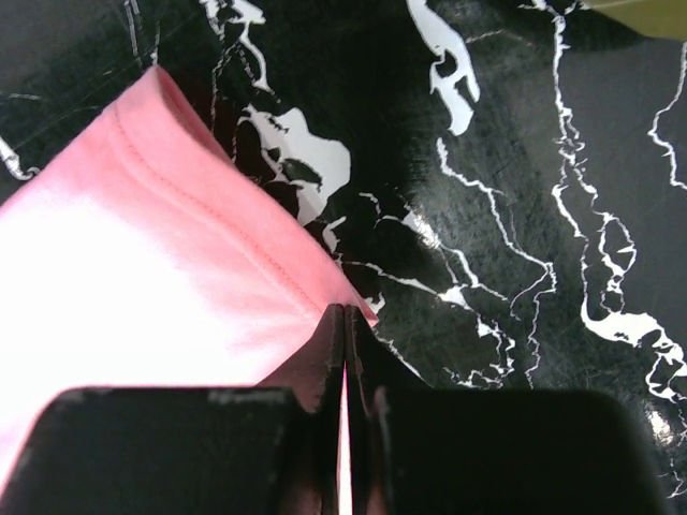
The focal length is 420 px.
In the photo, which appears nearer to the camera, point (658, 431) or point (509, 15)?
point (509, 15)

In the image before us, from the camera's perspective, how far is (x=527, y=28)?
0.402 ft

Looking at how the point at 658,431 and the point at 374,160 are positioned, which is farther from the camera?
the point at 658,431

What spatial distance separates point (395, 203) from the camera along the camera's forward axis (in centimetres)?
14.6

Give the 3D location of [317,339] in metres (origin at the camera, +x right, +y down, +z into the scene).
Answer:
(-0.008, 0.020, 0.111)

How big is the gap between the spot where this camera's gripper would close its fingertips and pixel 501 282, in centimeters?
6.2

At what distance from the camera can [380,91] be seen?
5.15 inches

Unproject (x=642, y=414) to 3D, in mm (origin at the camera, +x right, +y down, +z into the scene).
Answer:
(131, 68, 185)

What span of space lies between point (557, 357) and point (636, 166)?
0.260 feet

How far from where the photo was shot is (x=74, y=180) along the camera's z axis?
135 millimetres

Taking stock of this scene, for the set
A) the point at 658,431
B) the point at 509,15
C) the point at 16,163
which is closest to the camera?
the point at 509,15

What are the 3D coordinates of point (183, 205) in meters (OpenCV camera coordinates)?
(-0.054, -0.019, 0.137)

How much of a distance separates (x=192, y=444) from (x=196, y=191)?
0.116 meters

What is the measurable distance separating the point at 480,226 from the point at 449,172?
0.076 ft

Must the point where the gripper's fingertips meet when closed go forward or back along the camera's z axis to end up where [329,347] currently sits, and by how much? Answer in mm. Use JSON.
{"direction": "back", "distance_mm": 45}

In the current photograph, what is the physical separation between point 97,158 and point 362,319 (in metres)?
0.098

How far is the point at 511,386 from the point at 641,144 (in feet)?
0.344

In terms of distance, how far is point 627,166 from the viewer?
139mm

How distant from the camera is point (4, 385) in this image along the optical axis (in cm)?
17.6

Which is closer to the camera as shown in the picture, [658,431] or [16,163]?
[16,163]

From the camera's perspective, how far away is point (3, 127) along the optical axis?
138 millimetres

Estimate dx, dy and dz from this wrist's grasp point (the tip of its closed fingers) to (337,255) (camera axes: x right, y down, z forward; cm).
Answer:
(-0.2, -2.2, 0.6)

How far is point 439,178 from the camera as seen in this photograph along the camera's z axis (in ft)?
0.466

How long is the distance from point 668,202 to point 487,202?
6.2cm

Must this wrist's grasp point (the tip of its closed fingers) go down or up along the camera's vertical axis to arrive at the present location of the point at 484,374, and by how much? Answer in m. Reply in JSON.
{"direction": "down", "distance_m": 0.028}

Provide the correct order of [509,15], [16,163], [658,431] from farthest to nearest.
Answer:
1. [658,431]
2. [16,163]
3. [509,15]

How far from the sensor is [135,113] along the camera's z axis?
12.7 centimetres
